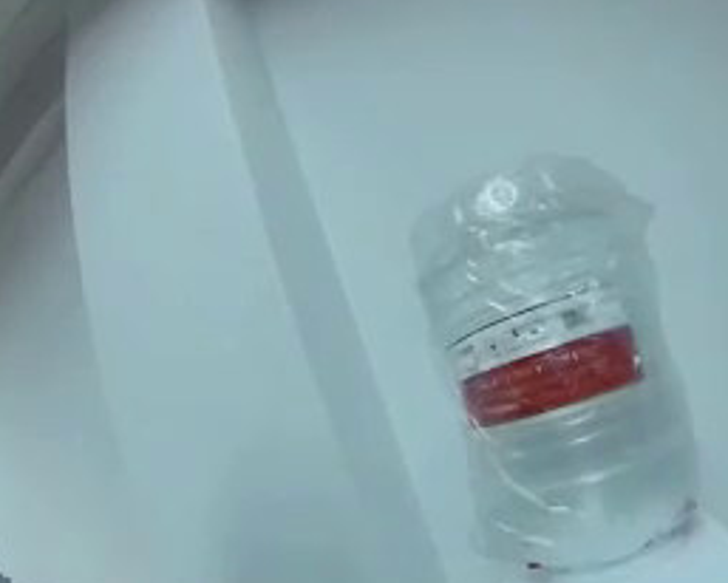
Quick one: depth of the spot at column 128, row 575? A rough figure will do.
42 in
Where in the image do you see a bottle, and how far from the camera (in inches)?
column 559, row 374, 15 in
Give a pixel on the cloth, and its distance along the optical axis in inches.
not in the image
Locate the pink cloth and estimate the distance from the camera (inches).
pink cloth not visible
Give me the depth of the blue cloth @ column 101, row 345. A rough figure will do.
not visible
